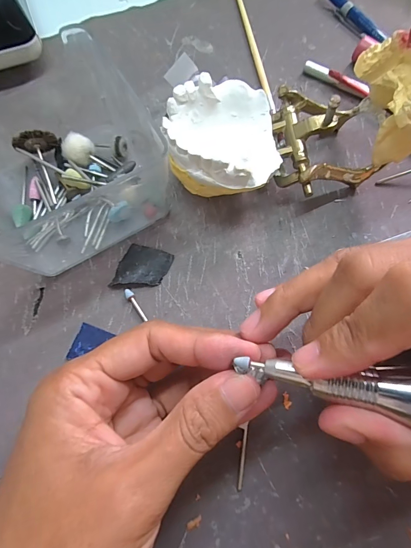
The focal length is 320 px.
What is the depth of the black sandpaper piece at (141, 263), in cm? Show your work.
Endpoints: (108, 285), (174, 256)
Real span ≈ 4.2 cm
Span in pixels = sqrt((174 - 108)^2 + (285 - 256)^2) = 72 px
Distance from the camera = focal length * real span / span in pixels = 320 * 4.2 / 72 = 18.7 cm
